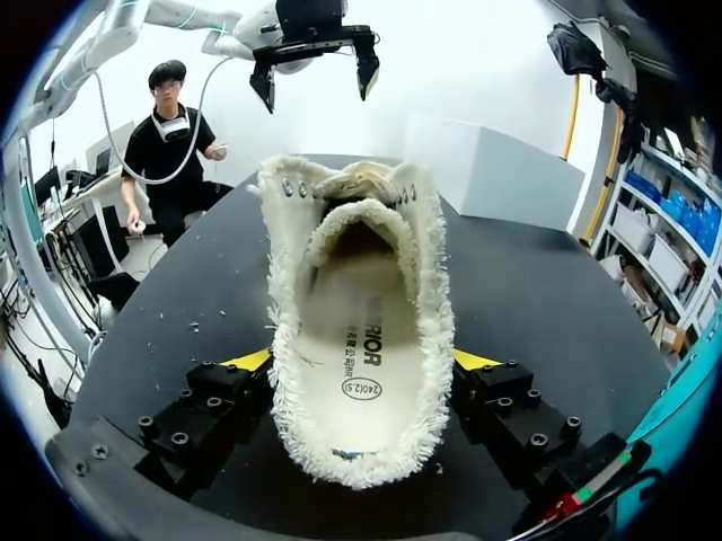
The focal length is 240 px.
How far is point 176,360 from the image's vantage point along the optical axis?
4.36 inches

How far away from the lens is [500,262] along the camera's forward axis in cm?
23.5

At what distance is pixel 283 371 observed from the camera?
0.257 ft

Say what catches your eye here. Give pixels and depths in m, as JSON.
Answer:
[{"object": "insole", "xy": [360, 337], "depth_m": 0.114}]

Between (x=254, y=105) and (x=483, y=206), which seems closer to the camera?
(x=483, y=206)

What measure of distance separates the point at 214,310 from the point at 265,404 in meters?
0.100

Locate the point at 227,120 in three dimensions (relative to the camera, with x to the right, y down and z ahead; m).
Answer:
(-0.850, -0.932, 1.117)

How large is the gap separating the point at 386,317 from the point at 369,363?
0.028 metres

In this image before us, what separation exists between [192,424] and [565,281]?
1.158 ft

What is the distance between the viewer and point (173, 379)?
0.099 m

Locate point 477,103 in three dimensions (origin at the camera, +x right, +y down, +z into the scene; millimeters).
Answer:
(723, -1025, 1095)

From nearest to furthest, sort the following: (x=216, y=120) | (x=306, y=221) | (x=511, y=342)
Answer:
(x=306, y=221) → (x=511, y=342) → (x=216, y=120)

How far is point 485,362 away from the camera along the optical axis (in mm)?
84

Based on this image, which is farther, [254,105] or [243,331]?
[254,105]

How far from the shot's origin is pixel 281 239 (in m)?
0.094

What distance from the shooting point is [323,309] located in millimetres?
123

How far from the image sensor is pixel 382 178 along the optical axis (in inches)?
6.34
